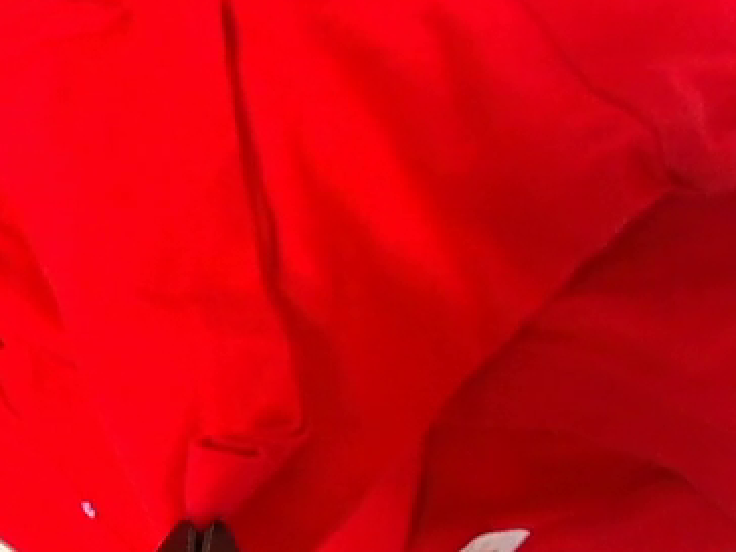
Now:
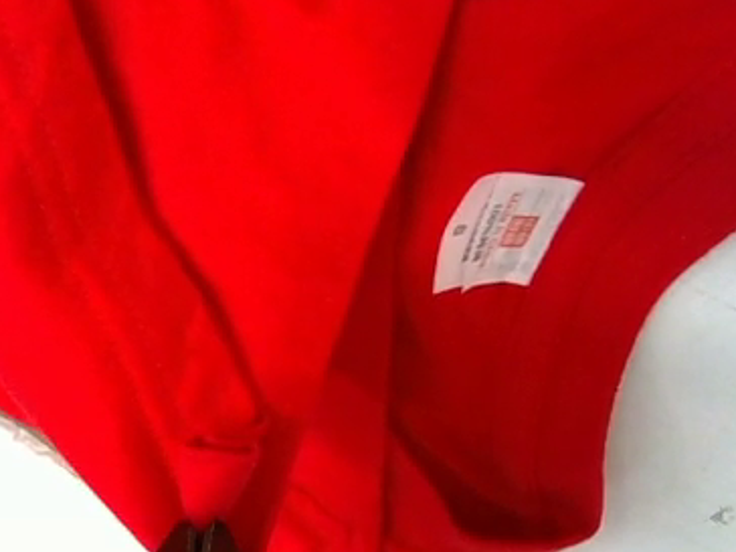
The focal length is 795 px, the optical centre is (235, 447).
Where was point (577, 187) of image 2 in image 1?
[525, 534]
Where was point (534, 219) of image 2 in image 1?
[496, 551]
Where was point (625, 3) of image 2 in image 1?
[558, 455]
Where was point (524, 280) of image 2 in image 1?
out of view
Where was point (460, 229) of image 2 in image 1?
out of view
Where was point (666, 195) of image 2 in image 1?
out of view
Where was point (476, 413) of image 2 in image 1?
out of view
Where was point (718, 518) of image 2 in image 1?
out of view
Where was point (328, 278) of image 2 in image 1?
out of view
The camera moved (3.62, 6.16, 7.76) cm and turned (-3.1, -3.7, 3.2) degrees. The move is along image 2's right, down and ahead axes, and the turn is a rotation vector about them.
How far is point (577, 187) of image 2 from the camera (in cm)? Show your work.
Same point in image 1: (525, 534)
Lens distortion: small
Without the rotation = (525, 534) rotated by (3.1, 3.7, -3.2) degrees = (587, 474)
Shift in y = 474 - 187 = 287 px
Pixels from centre = 474 - 447 = 27 px
Depth = (focal length × move down - pixels from centre × move ahead) / shift = (795 × 6.16 - 27 × 7.76) / 287 = (4897.2 - 209.52) / 287 = 4687.68 / 287 = 16.3 cm
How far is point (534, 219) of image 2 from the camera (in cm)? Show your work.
Same point in image 1: (496, 551)
Lens distortion: small
Without the rotation = (496, 551) rotated by (3.1, 3.7, -3.2) degrees = (557, 493)
Shift in y = 493 - 219 = 274 px
Pixels from centre = 493 - 447 = 46 px
Depth = (focal length × move down - pixels from centre × move ahead) / shift = (795 × 6.16 - 46 × 7.76) / 274 = (4897.2 - 356.96) / 274 = 4540.24 / 274 = 16.6 cm
